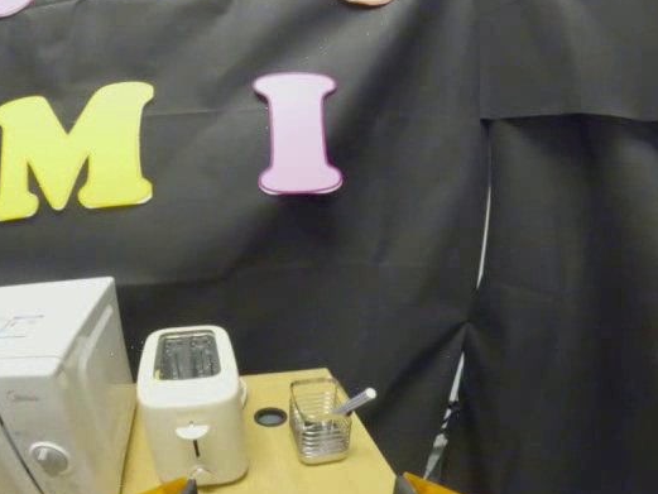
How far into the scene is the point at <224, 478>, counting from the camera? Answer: Somewhere near 40.9 cm.
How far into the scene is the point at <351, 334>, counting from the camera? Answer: Somewhere near 88.6 cm.
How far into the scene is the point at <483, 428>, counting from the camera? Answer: Somewhere near 82.9 cm.
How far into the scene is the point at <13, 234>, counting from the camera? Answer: Somewhere near 64.8 cm.
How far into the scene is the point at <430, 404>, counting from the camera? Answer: Somewhere near 96.6 cm.
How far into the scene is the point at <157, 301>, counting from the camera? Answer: Somewhere near 75.9 cm.
